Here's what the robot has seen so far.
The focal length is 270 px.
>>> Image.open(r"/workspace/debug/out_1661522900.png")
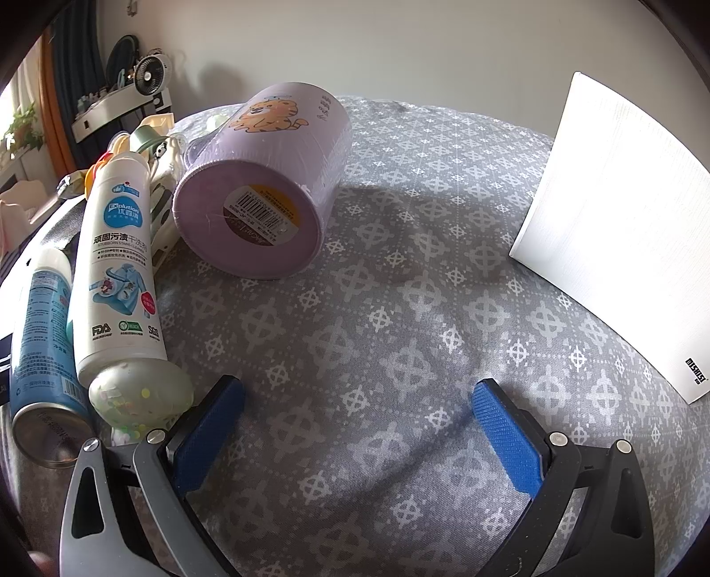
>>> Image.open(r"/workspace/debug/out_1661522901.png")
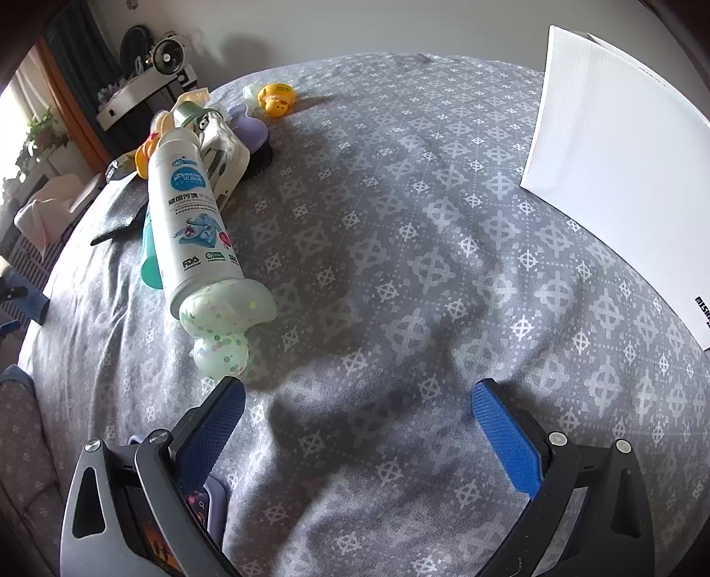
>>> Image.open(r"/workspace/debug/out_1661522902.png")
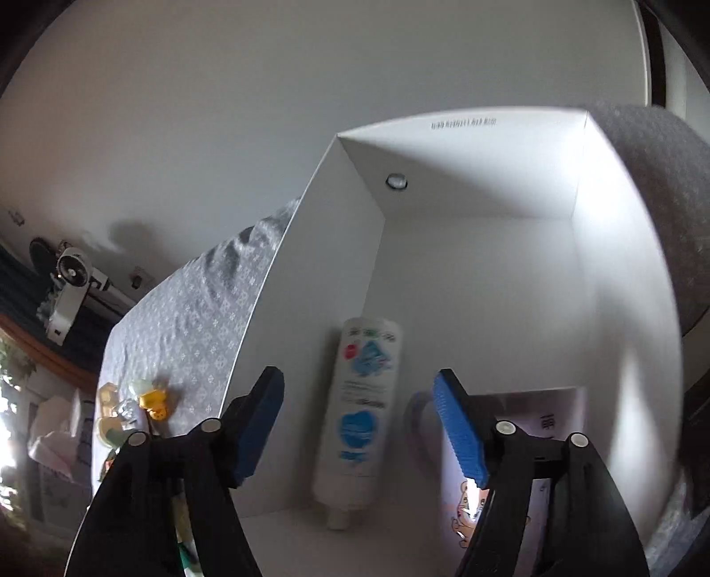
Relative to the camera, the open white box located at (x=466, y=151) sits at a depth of 6.2 in.
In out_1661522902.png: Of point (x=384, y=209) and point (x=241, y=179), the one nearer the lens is point (x=384, y=209).
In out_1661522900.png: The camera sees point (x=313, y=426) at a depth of 3.7 in.
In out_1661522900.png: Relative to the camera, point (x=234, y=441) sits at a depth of 3.5 in.
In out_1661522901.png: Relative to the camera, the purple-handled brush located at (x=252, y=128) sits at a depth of 7.1 in.
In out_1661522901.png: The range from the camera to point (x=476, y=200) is 5.7 in.
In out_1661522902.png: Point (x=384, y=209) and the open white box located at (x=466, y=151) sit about 4.0 in from each other.
